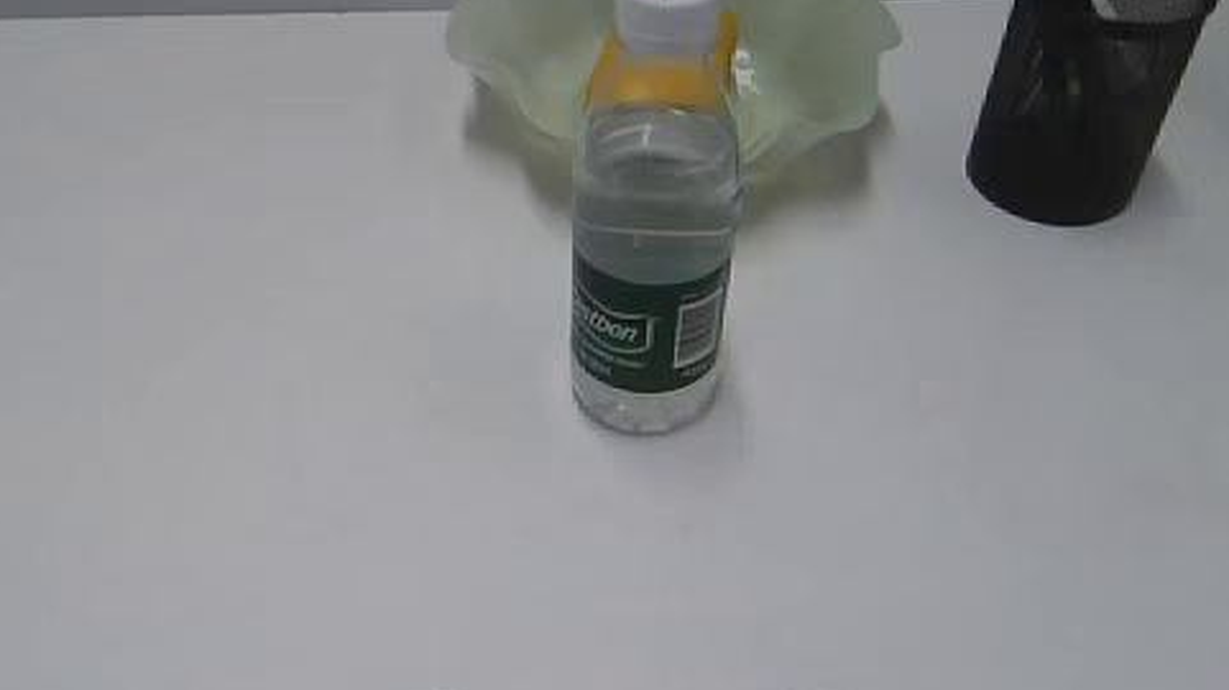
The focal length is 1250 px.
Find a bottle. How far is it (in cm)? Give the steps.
Position in the image: (657, 146)
Edges: (573, 195), (739, 195)
Size in the image = 739 - 573 = 166 px
Physical size ~ 5.6 cm
Distance = focal length * physical size / size in the image = 1250 * 5.6 / 166 = 42.2 cm
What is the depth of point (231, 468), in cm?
46.9
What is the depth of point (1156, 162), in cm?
62.2
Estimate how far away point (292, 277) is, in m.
0.542
